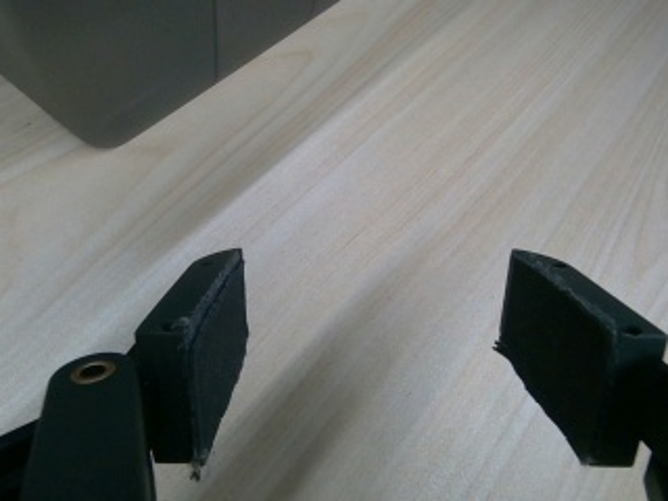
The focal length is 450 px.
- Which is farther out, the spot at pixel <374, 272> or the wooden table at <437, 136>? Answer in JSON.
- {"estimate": "wooden table at <437, 136>"}
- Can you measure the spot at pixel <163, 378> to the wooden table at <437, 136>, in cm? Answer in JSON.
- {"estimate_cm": 16.1}
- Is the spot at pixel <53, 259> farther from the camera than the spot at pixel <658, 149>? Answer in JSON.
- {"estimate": false}
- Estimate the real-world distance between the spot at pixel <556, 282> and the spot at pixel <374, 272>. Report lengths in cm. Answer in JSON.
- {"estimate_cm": 8.7}
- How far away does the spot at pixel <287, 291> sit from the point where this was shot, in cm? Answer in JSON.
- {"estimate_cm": 15.6}
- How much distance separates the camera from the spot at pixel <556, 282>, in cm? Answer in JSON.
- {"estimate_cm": 8.2}
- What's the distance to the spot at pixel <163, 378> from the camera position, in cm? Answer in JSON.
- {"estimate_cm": 6.9}
